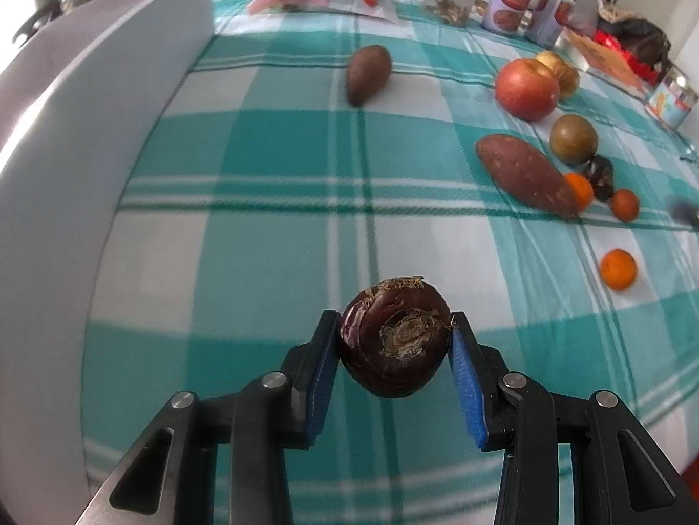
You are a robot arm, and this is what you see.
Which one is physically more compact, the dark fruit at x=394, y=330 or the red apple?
The dark fruit.
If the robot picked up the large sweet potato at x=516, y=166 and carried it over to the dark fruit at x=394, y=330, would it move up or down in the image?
Down.
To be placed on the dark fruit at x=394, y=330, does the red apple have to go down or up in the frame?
Down.
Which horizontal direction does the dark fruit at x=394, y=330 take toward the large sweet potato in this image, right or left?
Right.
